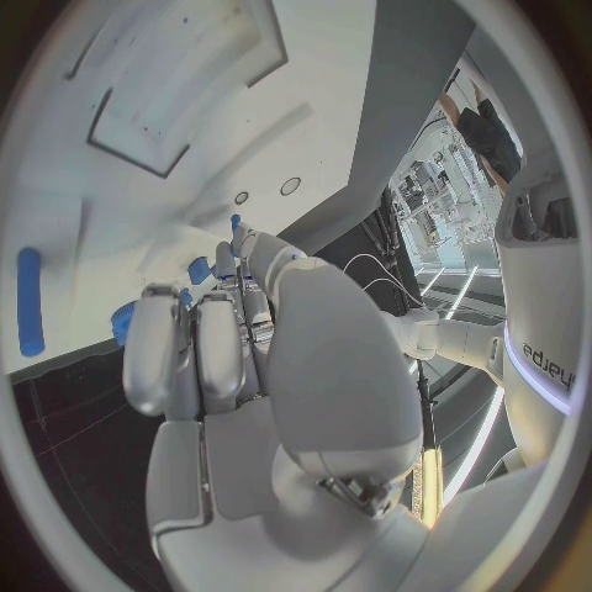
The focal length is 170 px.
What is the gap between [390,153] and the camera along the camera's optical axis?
19.6 centimetres

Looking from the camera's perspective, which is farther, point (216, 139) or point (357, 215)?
point (357, 215)

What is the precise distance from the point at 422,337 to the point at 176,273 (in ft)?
1.742

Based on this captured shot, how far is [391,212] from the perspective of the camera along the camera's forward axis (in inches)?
21.66

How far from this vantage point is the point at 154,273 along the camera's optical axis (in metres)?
0.135

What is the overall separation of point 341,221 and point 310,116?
36.8 cm

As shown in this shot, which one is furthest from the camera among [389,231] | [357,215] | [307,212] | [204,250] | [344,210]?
[389,231]

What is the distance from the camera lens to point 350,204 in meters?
0.332

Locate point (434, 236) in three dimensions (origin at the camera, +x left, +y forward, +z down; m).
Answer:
(-2.873, 2.503, -0.943)

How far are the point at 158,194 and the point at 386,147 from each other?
26.2 centimetres

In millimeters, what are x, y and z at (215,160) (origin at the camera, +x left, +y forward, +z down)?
(46, 84, -66)

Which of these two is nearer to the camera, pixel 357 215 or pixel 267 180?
pixel 267 180

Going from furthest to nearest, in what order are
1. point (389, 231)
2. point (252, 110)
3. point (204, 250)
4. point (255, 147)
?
point (389, 231)
point (204, 250)
point (255, 147)
point (252, 110)

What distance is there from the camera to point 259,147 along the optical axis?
0.093 meters

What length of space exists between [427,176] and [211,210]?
3.735 metres

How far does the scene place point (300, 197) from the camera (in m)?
0.188

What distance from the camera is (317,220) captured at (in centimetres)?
31.1

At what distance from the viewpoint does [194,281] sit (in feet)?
0.540

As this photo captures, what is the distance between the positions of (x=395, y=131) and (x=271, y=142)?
0.573 ft

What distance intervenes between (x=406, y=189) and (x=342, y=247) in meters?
3.259

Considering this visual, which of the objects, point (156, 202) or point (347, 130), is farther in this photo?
point (347, 130)

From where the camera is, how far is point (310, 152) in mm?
124

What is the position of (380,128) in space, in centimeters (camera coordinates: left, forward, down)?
(-9.9, 13.3, -14.7)
